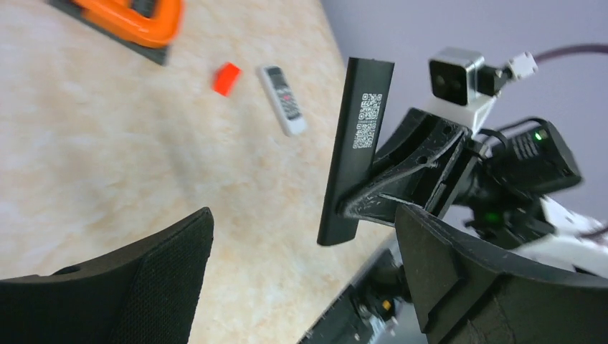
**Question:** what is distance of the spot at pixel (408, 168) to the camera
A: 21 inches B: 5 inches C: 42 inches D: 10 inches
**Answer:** D: 10 inches

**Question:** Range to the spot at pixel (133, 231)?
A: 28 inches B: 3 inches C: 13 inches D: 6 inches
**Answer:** C: 13 inches

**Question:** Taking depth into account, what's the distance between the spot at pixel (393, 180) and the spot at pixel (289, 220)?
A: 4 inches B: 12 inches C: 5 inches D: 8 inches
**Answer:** B: 12 inches

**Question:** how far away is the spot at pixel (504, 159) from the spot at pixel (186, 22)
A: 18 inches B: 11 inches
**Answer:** A: 18 inches

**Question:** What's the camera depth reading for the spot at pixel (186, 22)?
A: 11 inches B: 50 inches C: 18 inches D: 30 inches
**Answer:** C: 18 inches

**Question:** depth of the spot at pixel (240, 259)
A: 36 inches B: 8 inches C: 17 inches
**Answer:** C: 17 inches

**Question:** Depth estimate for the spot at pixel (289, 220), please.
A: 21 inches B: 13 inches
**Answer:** A: 21 inches

